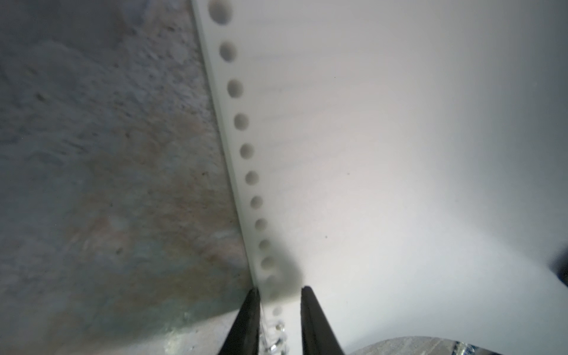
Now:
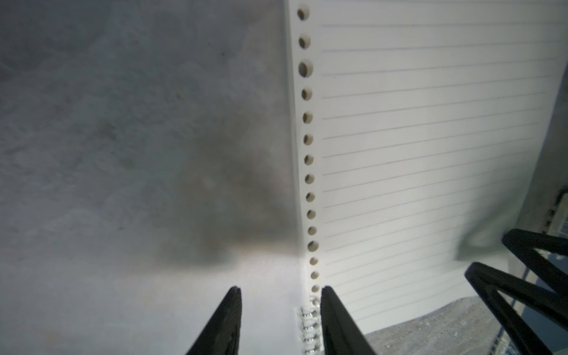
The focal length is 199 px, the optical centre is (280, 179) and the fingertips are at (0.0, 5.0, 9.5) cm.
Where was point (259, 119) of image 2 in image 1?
[183, 128]
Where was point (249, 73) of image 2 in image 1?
[161, 62]
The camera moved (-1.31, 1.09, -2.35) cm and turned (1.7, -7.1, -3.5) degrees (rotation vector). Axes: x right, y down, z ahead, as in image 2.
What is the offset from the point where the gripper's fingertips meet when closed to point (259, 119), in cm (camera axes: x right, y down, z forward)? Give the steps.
In image 1: (183, 128)
Lens distortion: small
Without the rotation = (183, 128) rotated by (-1.7, 7.1, 3.5) degrees = (215, 132)
Disparity in x = 215 - 259 = -44 px
Pixels from centre = 215 - 280 = -65 px
Depth = (focal length * move right - pixels from centre * move ahead) / disparity = (199 * (-1.31) - (-65) * (-2.35)) / (-44) = (-260.69 - 152.75) / (-44) = -413.44 / (-44) = 9.4 cm
Right of the camera ~ -1.0 cm
Down from the camera ~ -2.6 cm
From the fingertips = (right, down, depth) - fingertips = (-1.0, -2.6, 9.4) - (0.0, 5.0, 9.5) = (-1.0, -7.6, -0.1) cm
Between the fingers? no
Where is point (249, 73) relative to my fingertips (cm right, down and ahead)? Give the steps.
In image 1: (161, 62)
Lens distortion: small
Without the rotation = (161, 62) rotated by (-1.7, 7.1, 3.5) degrees = (200, 71)
Disparity in x = 200 - 249 = -49 px
Pixels from centre = 200 - 280 = -80 px
Depth = (focal length * move right - pixels from centre * move ahead) / disparity = (199 * (-1.31) - (-80) * (-2.35)) / (-49) = (-260.69 - 188) / (-49) = -448.69 / (-49) = 9.2 cm
Right of the camera ~ -1.4 cm
Down from the camera ~ -4.6 cm
From the fingertips = (right, down, depth) - fingertips = (-1.4, -4.6, 9.2) - (0.0, 5.0, 9.5) = (-1.4, -9.6, -0.3) cm
Between the fingers? no
